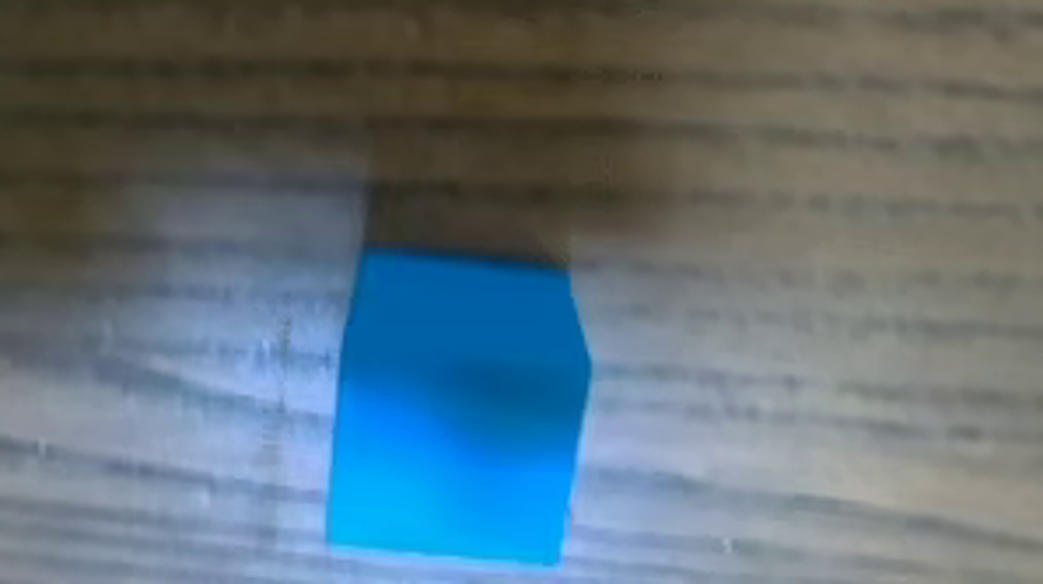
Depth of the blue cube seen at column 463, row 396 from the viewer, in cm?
roughly 12.2 cm
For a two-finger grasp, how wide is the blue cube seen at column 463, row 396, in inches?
roughly 1.0 in
